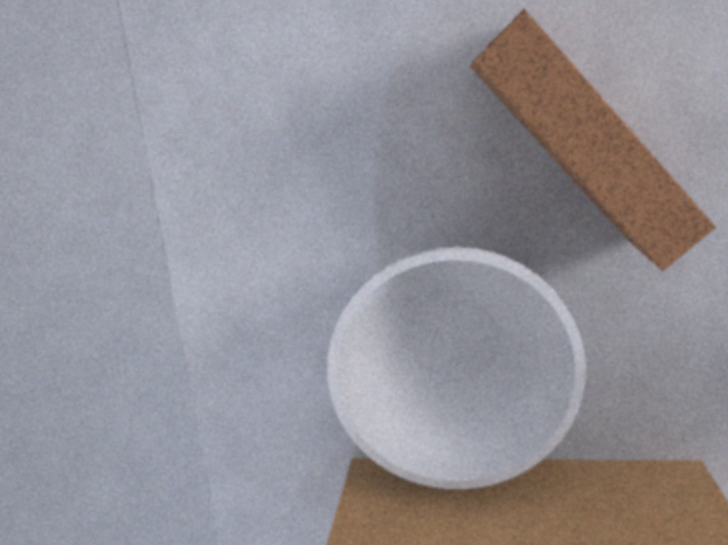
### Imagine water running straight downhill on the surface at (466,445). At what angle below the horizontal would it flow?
60°

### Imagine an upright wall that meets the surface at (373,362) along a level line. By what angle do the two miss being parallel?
41°

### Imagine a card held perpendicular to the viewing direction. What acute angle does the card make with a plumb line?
74°

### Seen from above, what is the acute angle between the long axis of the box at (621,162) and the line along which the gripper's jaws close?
45°

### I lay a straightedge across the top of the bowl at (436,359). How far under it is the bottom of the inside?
47 mm

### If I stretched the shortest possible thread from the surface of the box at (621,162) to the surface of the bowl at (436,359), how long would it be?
37 mm

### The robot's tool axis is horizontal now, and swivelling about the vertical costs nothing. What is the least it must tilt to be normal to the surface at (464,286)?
51°

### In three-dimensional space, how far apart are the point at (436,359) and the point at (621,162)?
137 mm

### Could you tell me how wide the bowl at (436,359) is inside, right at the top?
106 mm

